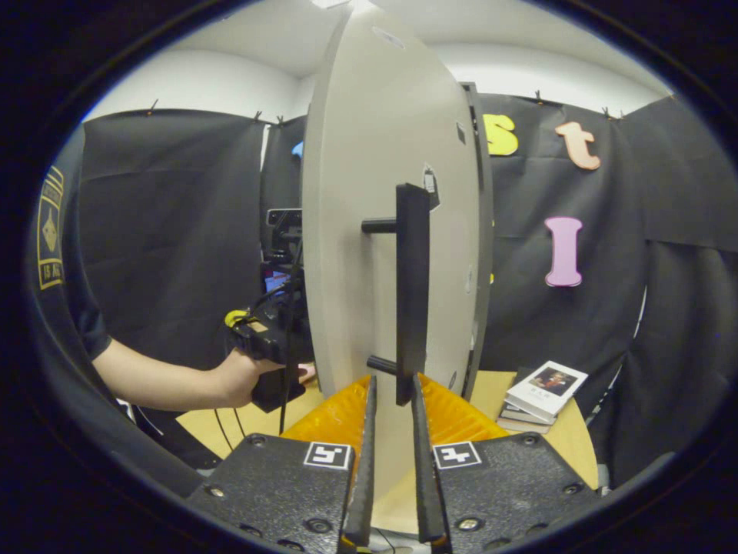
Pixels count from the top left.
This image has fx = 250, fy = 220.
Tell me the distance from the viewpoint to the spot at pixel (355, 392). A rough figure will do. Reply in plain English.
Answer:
Roughly 11 cm from the viewpoint.
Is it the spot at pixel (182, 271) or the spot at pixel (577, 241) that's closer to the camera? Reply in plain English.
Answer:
The nearer one is the spot at pixel (182, 271).
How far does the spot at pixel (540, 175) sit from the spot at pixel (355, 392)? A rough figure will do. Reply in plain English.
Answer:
Around 106 cm, point to point.
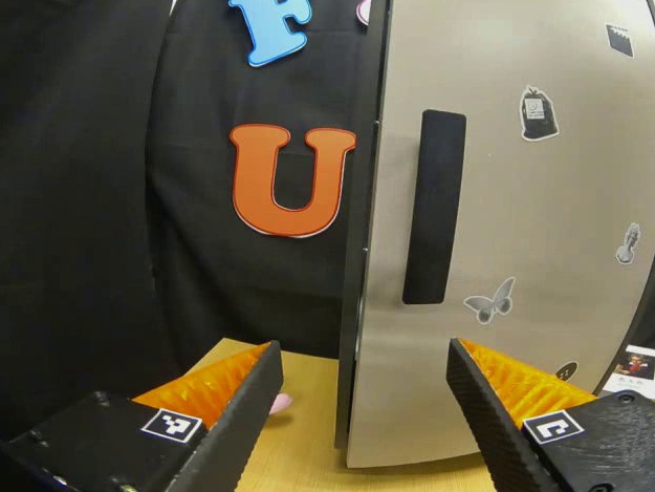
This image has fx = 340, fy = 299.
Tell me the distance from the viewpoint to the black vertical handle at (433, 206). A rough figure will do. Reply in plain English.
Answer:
Roughly 28 cm from the viewpoint.
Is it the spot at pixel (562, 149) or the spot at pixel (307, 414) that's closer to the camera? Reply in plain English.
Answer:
The nearer one is the spot at pixel (562, 149).
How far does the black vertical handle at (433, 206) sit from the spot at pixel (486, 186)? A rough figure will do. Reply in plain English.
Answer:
Around 5 cm, point to point.
